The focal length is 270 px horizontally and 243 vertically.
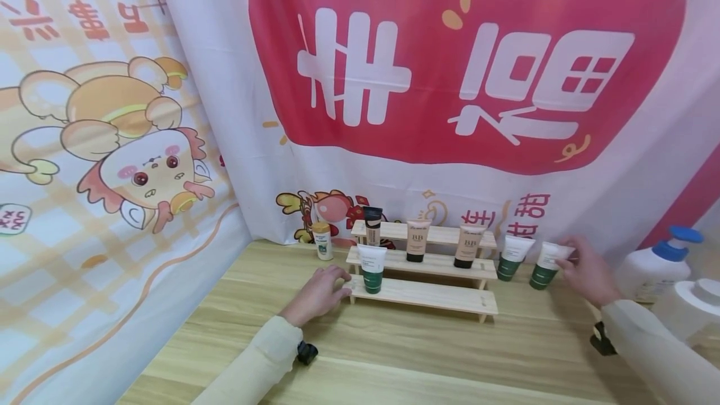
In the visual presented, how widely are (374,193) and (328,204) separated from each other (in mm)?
117

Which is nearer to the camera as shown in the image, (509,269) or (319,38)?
(319,38)

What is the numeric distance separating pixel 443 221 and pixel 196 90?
23.24 inches

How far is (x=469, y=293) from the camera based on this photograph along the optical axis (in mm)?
534

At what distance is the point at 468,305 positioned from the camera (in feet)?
1.676

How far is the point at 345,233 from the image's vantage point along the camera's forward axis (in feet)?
2.277

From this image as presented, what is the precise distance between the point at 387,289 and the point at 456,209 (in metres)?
0.243

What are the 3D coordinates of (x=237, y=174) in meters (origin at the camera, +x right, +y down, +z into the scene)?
(-0.300, -0.072, 0.634)

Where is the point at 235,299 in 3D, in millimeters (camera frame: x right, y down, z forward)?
(-284, 235, 589)

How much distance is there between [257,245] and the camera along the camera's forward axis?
73.2cm

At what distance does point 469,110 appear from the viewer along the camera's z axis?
47.3 centimetres

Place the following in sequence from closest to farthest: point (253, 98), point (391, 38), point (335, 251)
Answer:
1. point (391, 38)
2. point (253, 98)
3. point (335, 251)

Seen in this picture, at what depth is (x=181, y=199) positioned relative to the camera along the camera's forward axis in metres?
0.525

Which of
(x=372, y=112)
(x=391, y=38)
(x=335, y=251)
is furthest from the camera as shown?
(x=335, y=251)

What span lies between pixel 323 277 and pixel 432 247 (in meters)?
0.289

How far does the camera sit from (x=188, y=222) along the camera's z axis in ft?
1.816

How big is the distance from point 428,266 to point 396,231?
11.6 cm

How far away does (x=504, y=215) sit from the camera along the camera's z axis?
0.590 metres

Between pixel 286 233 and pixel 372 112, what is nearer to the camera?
pixel 372 112

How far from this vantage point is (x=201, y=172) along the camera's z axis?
0.576 metres

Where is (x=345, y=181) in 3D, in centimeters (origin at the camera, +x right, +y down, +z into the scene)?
(-4.7, -5.2, 62.4)

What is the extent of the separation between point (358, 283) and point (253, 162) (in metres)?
0.384

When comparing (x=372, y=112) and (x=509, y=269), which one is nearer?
(x=372, y=112)
